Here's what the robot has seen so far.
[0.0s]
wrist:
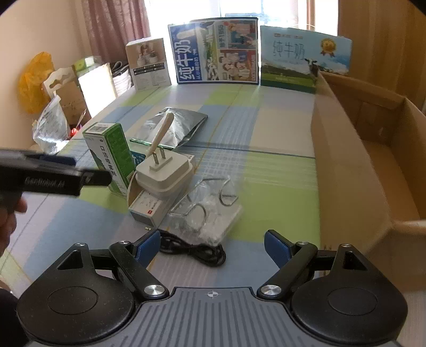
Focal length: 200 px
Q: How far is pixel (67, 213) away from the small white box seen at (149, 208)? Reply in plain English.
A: Straight-line distance, pixel (67, 213) to the small white box seen at (149, 208): 169 millimeters.
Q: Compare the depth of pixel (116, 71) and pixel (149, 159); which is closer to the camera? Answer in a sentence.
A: From the camera's viewpoint, the closer of pixel (116, 71) and pixel (149, 159) is pixel (149, 159).
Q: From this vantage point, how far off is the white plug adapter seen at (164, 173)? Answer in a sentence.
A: From the lens, the white plug adapter seen at (164, 173) is about 230 millimeters away.
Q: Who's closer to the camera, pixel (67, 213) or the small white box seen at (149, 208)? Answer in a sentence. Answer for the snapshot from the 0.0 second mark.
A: Of the small white box seen at (149, 208) and pixel (67, 213), the one nearer the lens is the small white box seen at (149, 208).
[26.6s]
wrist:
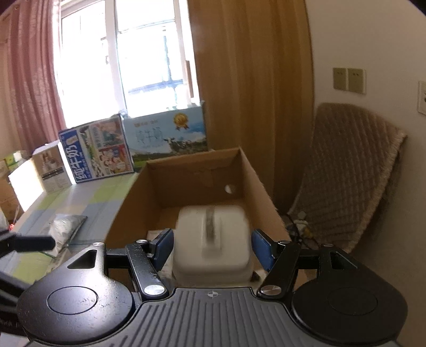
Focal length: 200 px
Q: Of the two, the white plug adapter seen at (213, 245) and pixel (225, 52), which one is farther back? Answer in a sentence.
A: Comparing the white plug adapter seen at (213, 245) with pixel (225, 52), the object at greater depth is pixel (225, 52).
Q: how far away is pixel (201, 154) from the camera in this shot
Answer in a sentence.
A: By my estimate, pixel (201, 154) is 408 millimeters from the camera.
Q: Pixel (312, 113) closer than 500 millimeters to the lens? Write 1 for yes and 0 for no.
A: 0
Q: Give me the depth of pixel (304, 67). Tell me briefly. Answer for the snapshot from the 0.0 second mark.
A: The depth of pixel (304, 67) is 446 millimeters.
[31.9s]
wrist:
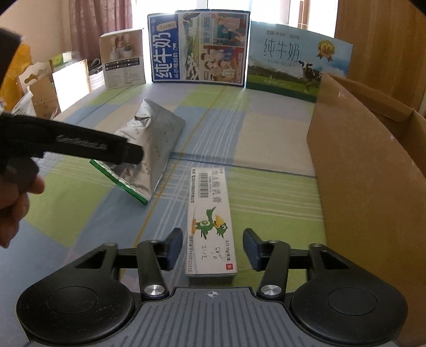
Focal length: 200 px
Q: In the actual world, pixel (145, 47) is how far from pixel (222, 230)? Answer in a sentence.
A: A straight line from pixel (145, 47) to pixel (222, 230) would be 564 millimeters long.
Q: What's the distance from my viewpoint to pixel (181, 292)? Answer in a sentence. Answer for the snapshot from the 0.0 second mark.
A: The estimated depth of pixel (181, 292) from the camera is 56 millimeters.
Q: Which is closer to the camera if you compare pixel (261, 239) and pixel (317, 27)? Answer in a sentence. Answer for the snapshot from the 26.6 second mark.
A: Of pixel (261, 239) and pixel (317, 27), the shallower in depth is pixel (261, 239).
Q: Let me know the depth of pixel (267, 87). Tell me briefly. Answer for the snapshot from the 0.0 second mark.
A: The image puts pixel (267, 87) at a depth of 530 millimeters.
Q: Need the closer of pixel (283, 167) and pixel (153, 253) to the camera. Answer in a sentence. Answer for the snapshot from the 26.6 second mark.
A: Of pixel (283, 167) and pixel (153, 253), nearest the camera position is pixel (153, 253).
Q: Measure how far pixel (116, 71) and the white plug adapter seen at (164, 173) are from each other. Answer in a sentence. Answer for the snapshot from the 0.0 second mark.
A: The distance from pixel (116, 71) to the white plug adapter seen at (164, 173) is 1438 millimeters.
